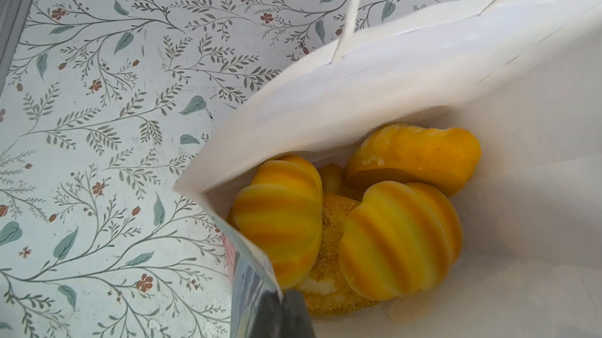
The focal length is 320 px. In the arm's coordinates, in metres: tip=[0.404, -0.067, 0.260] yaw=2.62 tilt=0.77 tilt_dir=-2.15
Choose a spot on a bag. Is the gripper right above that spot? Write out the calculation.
Bag: at (582, 48)
Going straight down, the gripper lands at: (266, 253)
Offset right in the picture: about 0.142 m
Offset up in the picture: about 0.096 m
Picture right, in the arm's axes = (cos(yaw), sin(yaw)) = (cos(2.62), sin(2.62)) = (-0.867, 0.498)
Picture up, in the arm's axes = (-sin(yaw), cos(yaw)) = (-0.498, -0.867)
Move = offset right * picture right + offset up * picture up = 0.142 * (-0.867, 0.498) + 0.096 * (-0.498, -0.867) = (-0.171, -0.013) m
Goal = tip + move = (0.404, -0.067) + (-0.171, -0.013) = (0.233, -0.080) m
Distance to move = sqrt((-0.171)^2 + (-0.013)^2) = 0.171 m
Lined up (within 0.02 m)? 0.171 >= 0.02, so no
